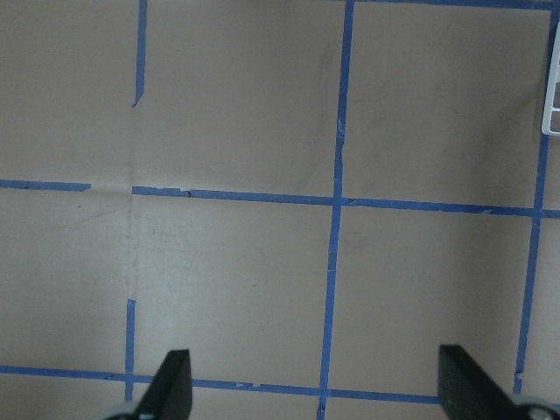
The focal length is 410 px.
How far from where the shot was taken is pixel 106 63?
1.584 ft

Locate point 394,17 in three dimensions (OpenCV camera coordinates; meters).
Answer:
(0.129, -0.222, 0.468)

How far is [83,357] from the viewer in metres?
0.51

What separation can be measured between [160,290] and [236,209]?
13.9cm

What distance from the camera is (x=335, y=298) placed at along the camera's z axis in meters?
0.50

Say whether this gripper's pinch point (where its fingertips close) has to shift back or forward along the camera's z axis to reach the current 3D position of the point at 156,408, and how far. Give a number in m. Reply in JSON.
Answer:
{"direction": "back", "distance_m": 0.050}

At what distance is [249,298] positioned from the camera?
1.638ft

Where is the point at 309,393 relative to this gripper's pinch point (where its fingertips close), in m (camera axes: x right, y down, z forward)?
(0.022, 0.170, 0.345)

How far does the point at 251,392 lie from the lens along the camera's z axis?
1.667ft

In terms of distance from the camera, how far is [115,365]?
51.2cm

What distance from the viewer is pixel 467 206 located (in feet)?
1.58

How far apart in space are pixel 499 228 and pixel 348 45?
0.916 ft

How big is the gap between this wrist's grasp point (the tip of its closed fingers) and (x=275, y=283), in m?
0.34

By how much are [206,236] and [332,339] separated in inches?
7.82

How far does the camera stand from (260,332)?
502mm

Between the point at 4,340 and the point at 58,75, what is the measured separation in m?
0.34

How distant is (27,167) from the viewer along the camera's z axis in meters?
0.50

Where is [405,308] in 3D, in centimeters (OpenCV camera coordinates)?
(15.0, 11.9, 49.4)

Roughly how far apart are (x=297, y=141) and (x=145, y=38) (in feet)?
0.71

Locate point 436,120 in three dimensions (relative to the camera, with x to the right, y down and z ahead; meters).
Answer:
(0.180, -0.105, 0.476)

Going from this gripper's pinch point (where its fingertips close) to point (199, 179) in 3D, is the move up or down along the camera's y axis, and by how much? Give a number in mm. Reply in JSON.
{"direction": "up", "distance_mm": 94}

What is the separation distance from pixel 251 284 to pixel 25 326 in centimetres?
29.2
